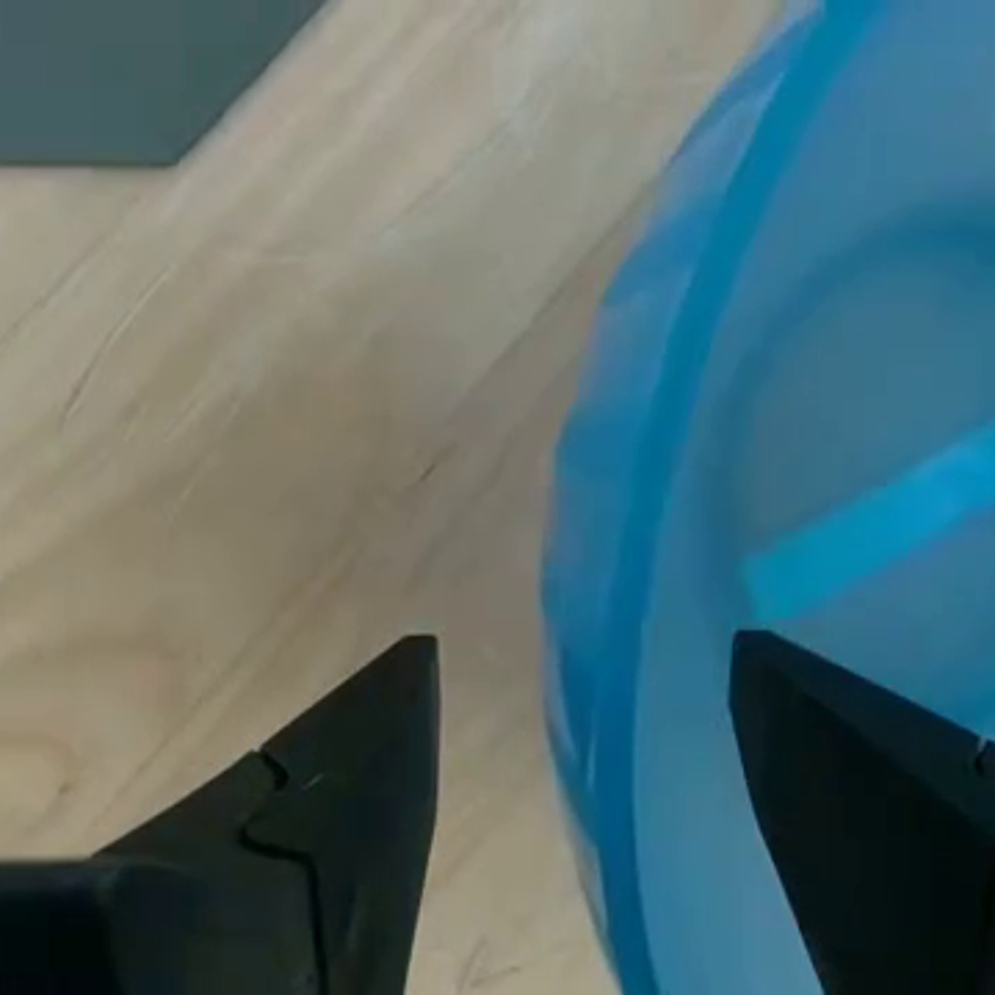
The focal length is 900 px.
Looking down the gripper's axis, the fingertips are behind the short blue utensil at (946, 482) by 43 mm.
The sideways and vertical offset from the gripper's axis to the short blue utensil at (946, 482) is 64 mm to the right and 9 mm up.
